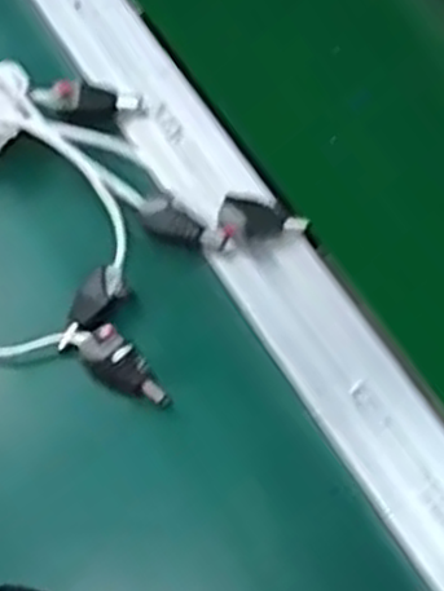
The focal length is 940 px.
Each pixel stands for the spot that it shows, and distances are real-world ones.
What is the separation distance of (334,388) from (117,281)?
10.2 cm

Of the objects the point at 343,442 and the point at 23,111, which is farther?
the point at 23,111

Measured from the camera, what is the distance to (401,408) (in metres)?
0.39

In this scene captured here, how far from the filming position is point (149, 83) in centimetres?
48.6

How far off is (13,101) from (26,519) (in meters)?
0.18

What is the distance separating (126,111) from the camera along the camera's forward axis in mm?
457

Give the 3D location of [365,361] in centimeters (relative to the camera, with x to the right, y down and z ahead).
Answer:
(6.1, 2.8, 40.1)

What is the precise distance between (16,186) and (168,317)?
10.5 centimetres

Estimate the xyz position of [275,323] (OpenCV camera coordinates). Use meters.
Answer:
(0.023, 0.012, 0.411)

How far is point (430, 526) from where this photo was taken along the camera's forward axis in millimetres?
367

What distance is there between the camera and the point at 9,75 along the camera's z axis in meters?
0.45

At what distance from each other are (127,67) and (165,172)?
8.3cm

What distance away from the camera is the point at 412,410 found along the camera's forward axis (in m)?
0.39

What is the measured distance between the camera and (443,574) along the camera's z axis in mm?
355

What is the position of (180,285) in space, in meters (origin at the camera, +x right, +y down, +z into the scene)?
(-0.018, -0.005, 0.421)

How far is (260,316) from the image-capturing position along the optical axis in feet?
1.35

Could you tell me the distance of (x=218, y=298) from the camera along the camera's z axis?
417mm

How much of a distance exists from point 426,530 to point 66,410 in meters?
0.16

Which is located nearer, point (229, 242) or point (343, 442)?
point (343, 442)

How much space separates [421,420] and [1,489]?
179mm
